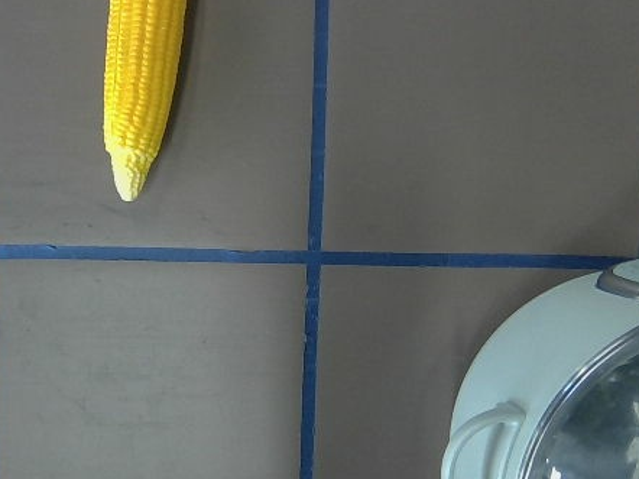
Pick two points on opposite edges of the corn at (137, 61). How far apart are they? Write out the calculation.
True size ≈ 4.6 cm
Edges: (106, 59), (177, 65)
Apparent size = sqrt((177 - 106)^2 + (65 - 59)^2) = 71 px
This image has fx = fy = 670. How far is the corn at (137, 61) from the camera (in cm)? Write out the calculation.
Depth = focal length * true size / apparent size = 670 * 4.6 / 71 = 43.4 cm
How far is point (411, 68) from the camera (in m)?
0.465
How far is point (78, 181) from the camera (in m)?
0.477
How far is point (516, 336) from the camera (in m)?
0.437
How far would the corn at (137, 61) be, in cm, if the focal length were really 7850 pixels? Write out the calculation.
Depth = focal length * true size / apparent size = 7850 * 4.6 / 71 = 508.6 cm
